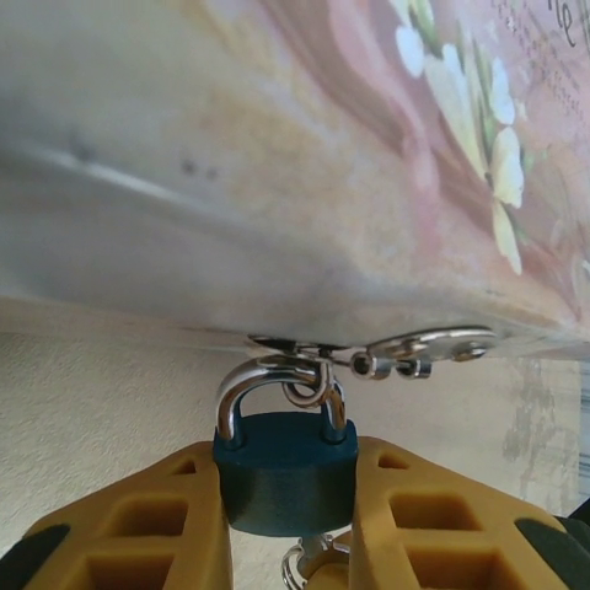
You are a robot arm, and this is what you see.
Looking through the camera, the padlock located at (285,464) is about 0.078 m away.
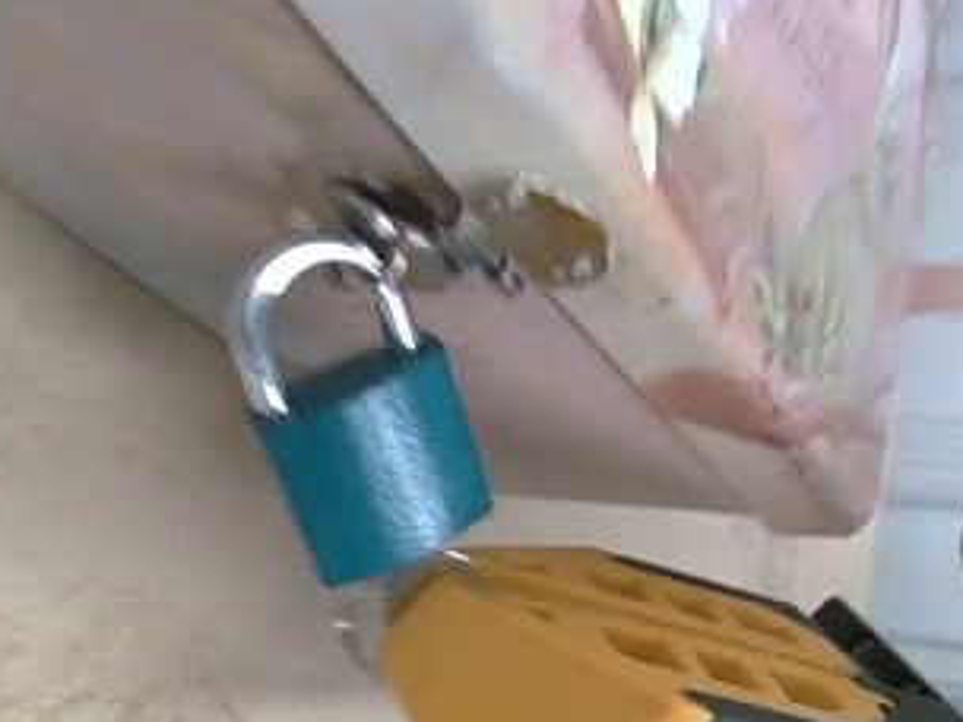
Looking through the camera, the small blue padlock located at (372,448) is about 0.144 m away.
